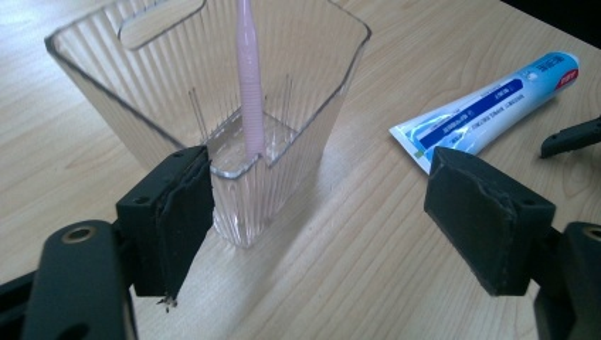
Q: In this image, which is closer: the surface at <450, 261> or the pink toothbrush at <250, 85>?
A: Going with the pink toothbrush at <250, 85>.
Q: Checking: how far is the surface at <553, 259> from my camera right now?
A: Its depth is about 0.064m.
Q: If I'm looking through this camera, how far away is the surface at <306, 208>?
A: That's 0.215m.
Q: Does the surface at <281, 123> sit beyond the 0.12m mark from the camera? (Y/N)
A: Y
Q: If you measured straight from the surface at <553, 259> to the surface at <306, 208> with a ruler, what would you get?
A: Just about 0.159m.
